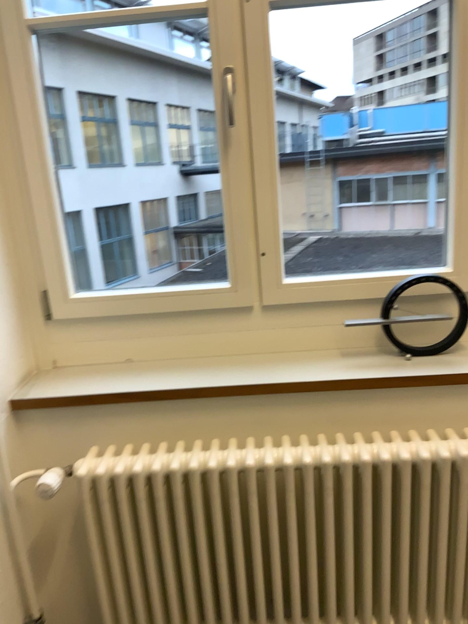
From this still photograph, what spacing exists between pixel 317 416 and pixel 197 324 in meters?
0.44

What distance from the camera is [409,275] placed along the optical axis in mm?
1467

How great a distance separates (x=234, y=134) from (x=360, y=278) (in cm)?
53

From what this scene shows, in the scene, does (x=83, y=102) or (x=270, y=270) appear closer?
(x=270, y=270)

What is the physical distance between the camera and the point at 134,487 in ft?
4.25

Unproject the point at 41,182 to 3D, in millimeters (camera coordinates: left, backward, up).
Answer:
(527, -1435, 337)

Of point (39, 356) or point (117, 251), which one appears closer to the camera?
point (39, 356)

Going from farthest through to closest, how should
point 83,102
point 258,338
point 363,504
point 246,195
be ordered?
point 83,102, point 258,338, point 246,195, point 363,504

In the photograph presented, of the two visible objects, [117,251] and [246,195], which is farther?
[117,251]

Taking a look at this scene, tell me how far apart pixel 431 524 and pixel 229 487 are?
0.52 metres

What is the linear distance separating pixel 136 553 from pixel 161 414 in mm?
355

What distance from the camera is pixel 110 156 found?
13.0 ft

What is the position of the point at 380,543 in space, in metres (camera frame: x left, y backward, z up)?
(-0.38, -1.34, -0.61)

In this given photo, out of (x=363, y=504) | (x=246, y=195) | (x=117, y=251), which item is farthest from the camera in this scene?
(x=117, y=251)

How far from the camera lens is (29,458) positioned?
142 cm

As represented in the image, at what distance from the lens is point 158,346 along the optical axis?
1.55 meters

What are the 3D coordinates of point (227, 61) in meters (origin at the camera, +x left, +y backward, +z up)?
(0.02, -1.35, 0.63)

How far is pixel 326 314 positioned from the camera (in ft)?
5.04

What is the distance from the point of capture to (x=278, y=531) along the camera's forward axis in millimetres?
1464

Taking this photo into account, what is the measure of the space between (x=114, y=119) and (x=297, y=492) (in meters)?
3.32

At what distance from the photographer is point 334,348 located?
1541 millimetres

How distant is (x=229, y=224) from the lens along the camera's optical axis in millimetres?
1444

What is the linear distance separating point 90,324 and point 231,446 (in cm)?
57
